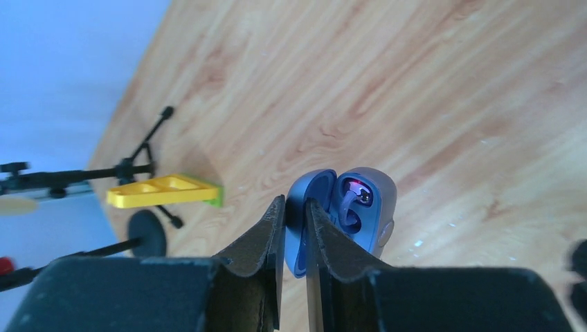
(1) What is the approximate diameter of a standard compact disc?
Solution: A standard compact disc is approximately 12 centimetres in diameter.
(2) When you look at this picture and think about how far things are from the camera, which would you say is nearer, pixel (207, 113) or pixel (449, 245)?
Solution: Pixel (449, 245).
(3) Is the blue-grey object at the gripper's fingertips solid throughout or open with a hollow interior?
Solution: Open, with a hollow interior
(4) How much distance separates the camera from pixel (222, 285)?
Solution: Approx. 3.5 cm.
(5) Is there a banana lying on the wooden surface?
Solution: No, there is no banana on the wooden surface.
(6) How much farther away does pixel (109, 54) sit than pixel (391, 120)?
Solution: Approx. 17.5 cm.
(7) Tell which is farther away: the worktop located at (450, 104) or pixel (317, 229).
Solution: The worktop located at (450, 104).
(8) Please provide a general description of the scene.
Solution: Dark gripper fingers extend from the bottom of the view over a light wood-grain surface, with a rounded blue-grey object at their tips that has a purple piece inside it. To the left are a yellow and green item and some black stand-like parts, partly blurred. A pale blue area fills the upper left corner.
